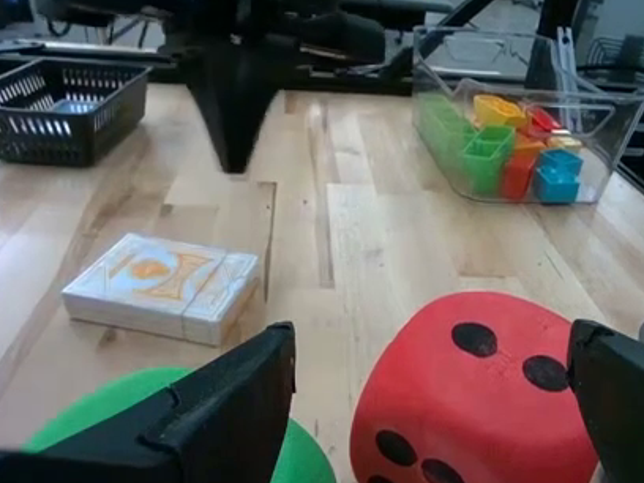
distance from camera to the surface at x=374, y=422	17.5 centimeters.
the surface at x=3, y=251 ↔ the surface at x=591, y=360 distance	38.1 centimeters.
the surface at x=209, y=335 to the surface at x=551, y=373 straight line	19.0 centimeters.
